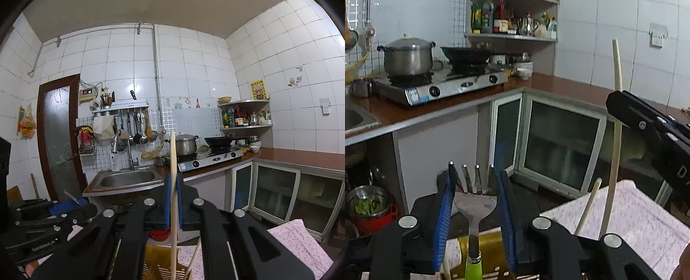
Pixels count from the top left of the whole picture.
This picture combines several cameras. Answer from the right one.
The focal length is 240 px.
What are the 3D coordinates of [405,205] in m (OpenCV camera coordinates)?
(-0.503, 0.314, 0.972)

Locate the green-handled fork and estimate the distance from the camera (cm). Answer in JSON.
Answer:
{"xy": [475, 222], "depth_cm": 11.7}

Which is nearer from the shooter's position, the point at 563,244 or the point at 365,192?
the point at 563,244

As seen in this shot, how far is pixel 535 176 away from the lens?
1650 millimetres

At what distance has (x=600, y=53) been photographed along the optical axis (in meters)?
1.664

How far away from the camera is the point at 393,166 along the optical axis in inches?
34.47

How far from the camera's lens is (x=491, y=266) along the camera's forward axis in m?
0.216

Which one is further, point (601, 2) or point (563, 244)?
point (601, 2)

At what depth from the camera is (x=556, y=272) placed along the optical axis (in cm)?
6.0

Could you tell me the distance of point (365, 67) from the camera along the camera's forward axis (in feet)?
3.490

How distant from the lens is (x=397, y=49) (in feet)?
2.916

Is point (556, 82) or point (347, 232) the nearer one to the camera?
point (347, 232)

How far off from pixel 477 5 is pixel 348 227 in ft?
5.605

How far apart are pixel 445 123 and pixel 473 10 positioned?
1061 mm

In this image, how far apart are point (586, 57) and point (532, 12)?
57.5 centimetres

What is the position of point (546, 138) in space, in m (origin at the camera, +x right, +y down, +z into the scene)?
(0.190, -0.011, 1.548)

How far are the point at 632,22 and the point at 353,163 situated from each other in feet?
6.222

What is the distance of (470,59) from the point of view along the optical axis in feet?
4.178
